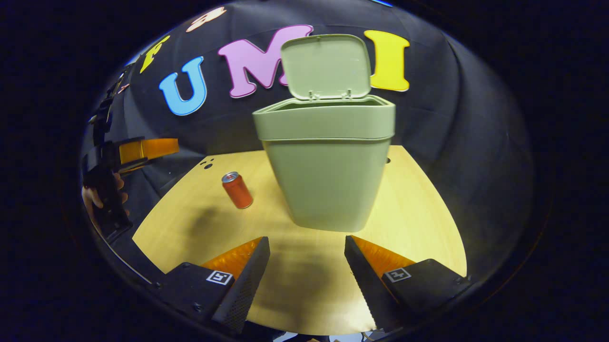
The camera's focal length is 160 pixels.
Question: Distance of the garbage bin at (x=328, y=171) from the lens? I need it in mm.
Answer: around 217 millimeters

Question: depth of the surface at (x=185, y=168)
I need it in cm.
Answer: around 78.4 centimeters

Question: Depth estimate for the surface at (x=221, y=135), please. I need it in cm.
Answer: around 66.0 centimeters

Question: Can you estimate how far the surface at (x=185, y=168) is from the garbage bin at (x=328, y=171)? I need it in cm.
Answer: around 99.6 centimeters

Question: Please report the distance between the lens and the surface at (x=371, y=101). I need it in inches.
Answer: around 9.8 inches

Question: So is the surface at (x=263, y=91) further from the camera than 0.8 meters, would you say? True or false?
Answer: false

